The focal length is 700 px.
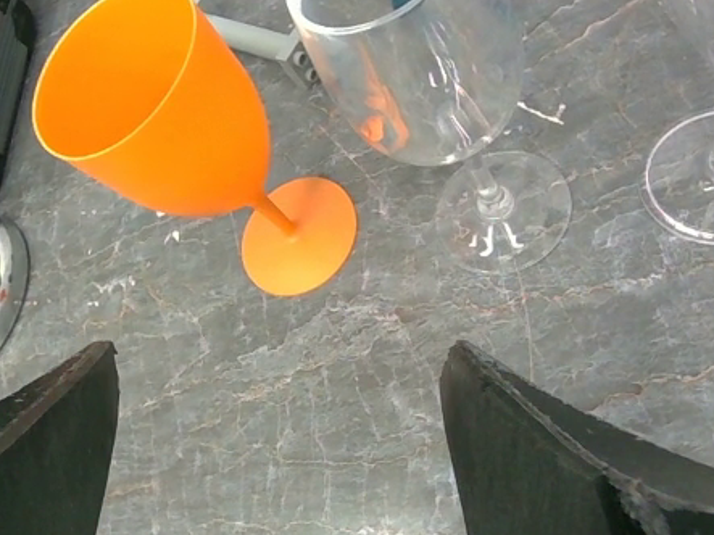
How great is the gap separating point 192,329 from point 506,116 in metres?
0.237

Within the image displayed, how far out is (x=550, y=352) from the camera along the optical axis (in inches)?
12.84

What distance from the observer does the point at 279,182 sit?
0.427 meters

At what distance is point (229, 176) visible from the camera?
0.959 feet

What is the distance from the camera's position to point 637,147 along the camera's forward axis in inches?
13.70

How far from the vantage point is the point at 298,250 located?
399 millimetres

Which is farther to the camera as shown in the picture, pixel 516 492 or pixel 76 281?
pixel 76 281

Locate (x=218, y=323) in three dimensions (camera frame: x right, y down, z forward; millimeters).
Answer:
(-83, 33, 406)

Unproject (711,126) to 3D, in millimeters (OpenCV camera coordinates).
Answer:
(162, -65, 338)

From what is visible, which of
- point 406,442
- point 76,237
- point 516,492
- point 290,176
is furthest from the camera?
point 76,237

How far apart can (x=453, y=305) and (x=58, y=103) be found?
0.678 ft

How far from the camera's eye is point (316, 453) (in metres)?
0.351

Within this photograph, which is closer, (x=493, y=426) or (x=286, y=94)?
(x=493, y=426)

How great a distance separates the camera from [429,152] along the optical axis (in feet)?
0.837

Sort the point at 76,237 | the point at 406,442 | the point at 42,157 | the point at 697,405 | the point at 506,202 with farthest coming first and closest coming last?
the point at 42,157 > the point at 76,237 > the point at 506,202 > the point at 406,442 > the point at 697,405

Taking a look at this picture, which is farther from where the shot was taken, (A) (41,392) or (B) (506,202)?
(B) (506,202)

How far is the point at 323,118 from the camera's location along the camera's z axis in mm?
433

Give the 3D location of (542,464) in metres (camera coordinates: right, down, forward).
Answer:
(0.024, 0.026, 0.093)

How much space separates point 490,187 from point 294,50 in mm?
161

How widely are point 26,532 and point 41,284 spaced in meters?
0.431

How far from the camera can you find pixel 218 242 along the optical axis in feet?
1.407

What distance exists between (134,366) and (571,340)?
253mm
